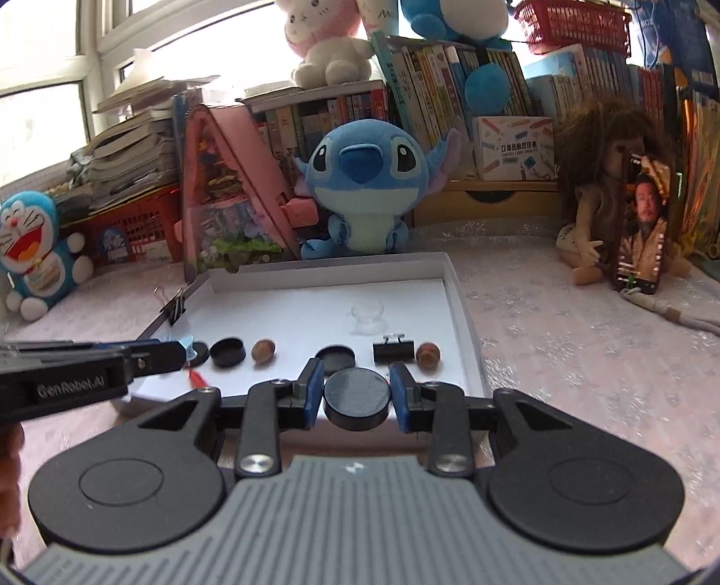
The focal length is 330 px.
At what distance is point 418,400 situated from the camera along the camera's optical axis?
96 mm

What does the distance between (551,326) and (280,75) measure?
0.64m

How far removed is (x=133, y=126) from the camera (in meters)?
0.41

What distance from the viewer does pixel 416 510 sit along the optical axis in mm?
44

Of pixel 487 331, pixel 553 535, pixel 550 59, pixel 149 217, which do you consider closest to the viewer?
pixel 553 535

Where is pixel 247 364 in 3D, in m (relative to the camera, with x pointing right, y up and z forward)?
(-0.096, -0.068, 0.279)

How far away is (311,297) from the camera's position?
14.64 inches

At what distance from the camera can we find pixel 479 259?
0.41 metres

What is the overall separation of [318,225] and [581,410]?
36.2 centimetres

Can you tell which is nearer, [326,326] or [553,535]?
[553,535]

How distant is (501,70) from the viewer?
373 mm

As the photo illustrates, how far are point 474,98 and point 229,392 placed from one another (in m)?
0.48

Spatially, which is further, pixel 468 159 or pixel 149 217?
pixel 149 217

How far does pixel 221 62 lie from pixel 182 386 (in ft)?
2.20

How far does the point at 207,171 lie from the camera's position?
383mm

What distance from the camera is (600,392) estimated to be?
19.4 centimetres

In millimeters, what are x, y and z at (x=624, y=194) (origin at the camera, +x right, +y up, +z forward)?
(308, 106, 283)

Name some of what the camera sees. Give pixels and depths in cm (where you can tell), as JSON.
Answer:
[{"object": "white tray", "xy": [463, 315], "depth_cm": 26.8}, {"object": "pale floral-clothed tabletop", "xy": [585, 360], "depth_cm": 22.6}, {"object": "black disc", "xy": [357, 398]}]
